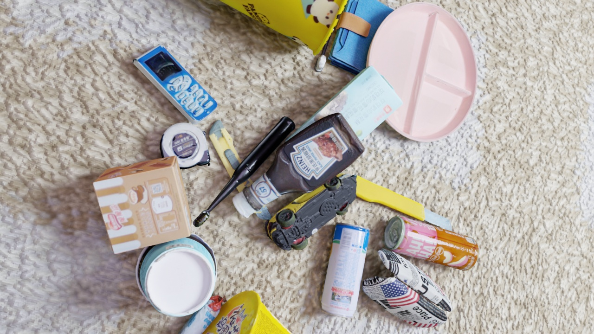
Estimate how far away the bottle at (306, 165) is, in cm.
59.9
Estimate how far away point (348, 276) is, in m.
0.616
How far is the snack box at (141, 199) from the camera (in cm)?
54.3
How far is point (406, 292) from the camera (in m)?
0.619
